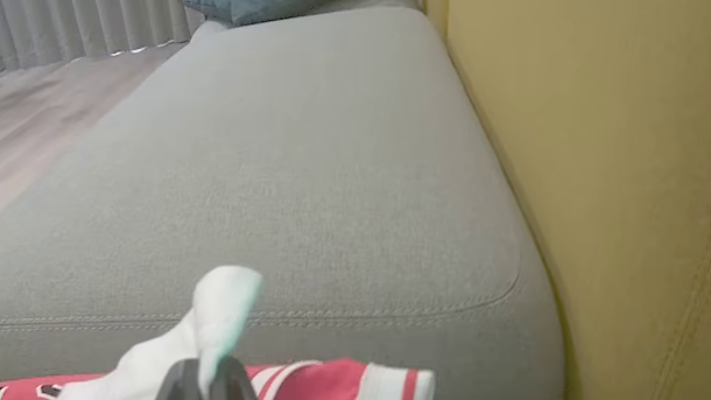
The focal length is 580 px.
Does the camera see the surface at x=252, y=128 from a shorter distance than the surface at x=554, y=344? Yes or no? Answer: No.
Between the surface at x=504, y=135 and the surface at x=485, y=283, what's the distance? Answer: Roughly 0.282 metres.
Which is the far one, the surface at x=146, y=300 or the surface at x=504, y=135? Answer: The surface at x=504, y=135.
